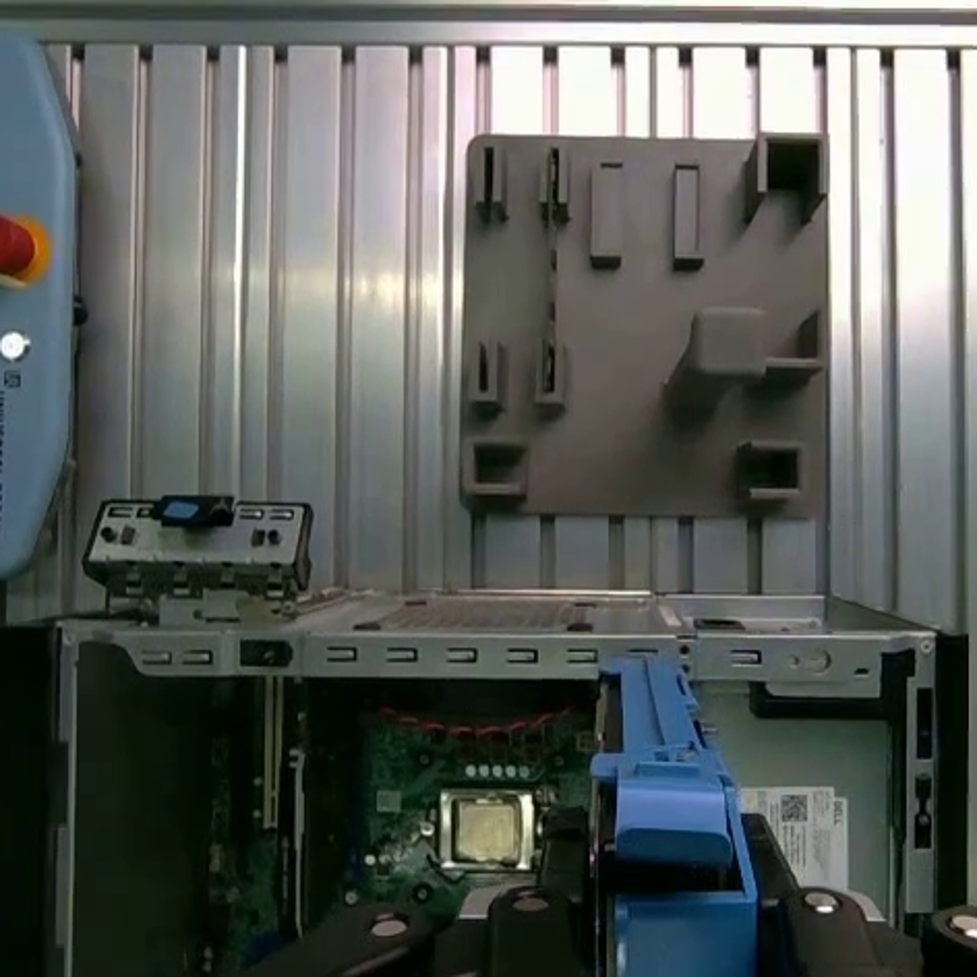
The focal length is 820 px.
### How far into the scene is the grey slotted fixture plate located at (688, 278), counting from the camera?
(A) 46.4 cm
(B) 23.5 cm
A

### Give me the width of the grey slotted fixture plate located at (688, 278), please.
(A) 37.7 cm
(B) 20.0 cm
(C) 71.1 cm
B

